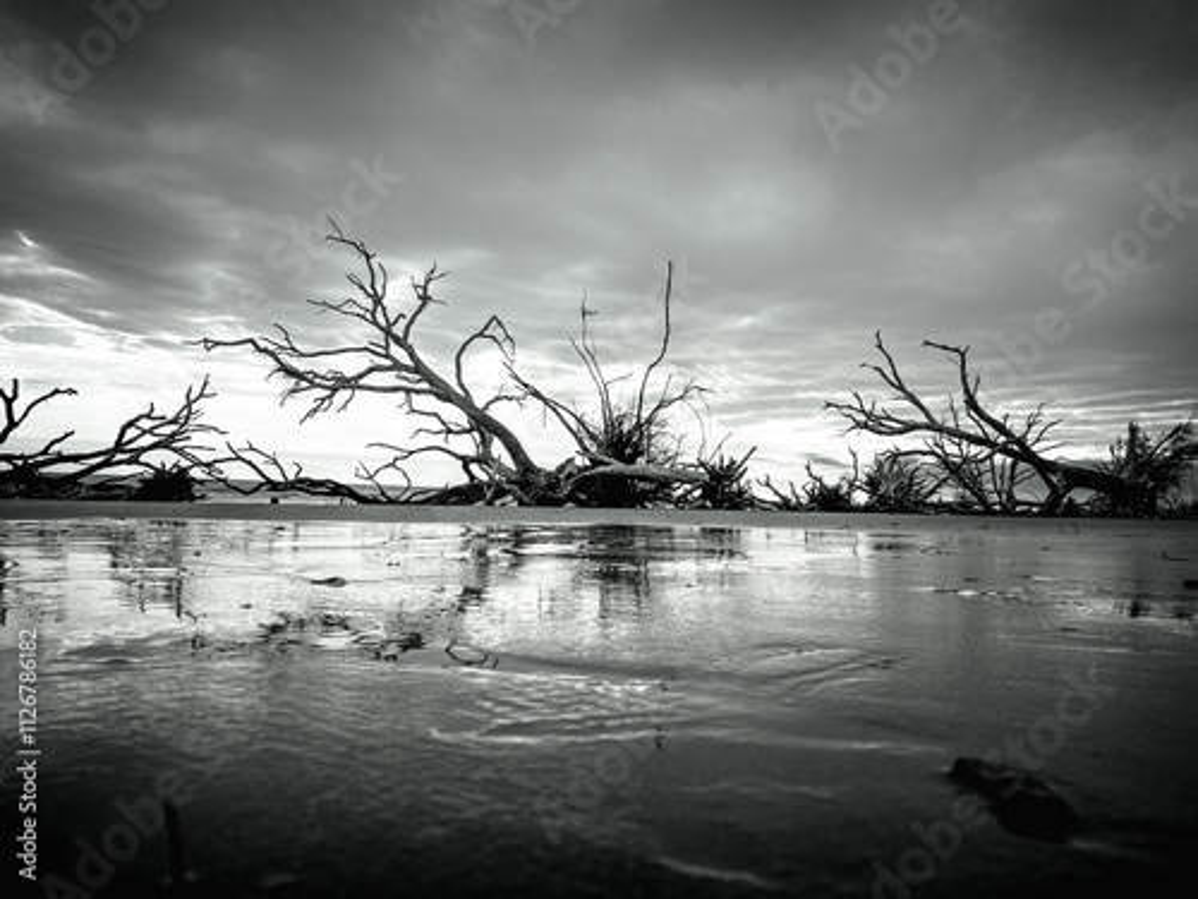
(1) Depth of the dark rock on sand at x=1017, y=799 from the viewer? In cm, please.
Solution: 85.8 centimetres or so.
